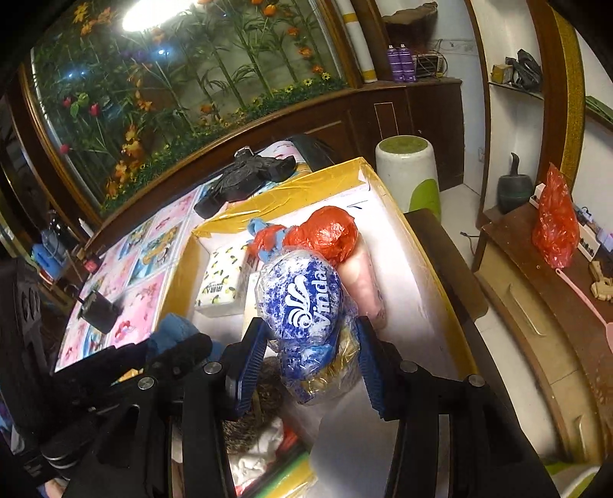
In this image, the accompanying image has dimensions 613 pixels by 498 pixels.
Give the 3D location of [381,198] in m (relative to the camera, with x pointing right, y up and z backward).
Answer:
(0.067, 0.060, -0.206)

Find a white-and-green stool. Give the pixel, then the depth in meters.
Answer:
[408,176], 0.886 meters

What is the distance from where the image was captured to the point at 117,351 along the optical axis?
127 mm

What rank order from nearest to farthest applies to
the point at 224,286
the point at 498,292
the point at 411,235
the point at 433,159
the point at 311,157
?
the point at 411,235 → the point at 224,286 → the point at 311,157 → the point at 498,292 → the point at 433,159

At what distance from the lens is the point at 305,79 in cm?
94.7

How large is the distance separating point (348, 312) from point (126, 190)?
151.5 cm

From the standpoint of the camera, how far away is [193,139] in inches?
40.09

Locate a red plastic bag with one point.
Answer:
(556, 226)

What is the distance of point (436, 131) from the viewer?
1000 mm

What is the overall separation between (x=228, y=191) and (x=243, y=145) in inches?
33.28

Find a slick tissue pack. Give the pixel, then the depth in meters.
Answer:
(303, 299), 0.111 meters

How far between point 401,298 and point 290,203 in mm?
164

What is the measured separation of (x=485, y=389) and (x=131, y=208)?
5.089ft

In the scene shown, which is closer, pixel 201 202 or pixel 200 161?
pixel 201 202

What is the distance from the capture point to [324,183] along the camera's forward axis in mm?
249

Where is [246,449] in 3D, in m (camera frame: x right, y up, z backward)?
(-0.034, -0.103, -0.097)

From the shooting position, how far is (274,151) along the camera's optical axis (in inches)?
18.58

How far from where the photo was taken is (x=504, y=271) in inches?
24.09

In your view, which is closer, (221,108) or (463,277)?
(463,277)

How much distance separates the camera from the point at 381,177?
39.34 inches
